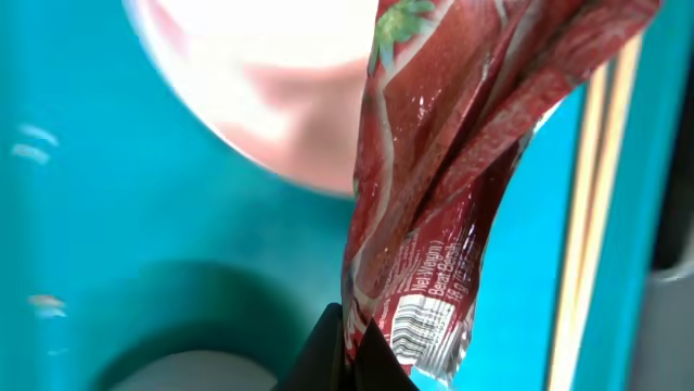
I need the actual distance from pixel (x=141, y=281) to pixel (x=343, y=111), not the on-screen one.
Approximately 12.7 centimeters

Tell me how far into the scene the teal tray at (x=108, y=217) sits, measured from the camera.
Approximately 16.5 centimeters

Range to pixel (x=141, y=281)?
Approximately 17.1 centimeters

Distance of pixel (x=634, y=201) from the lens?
Approximately 16.7 centimeters

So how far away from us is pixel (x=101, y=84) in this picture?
Approximately 15.5 centimeters

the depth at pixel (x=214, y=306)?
Approximately 17.5 centimeters

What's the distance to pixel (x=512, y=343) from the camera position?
Approximately 18.8 centimeters

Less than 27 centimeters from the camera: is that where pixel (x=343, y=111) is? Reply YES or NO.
YES

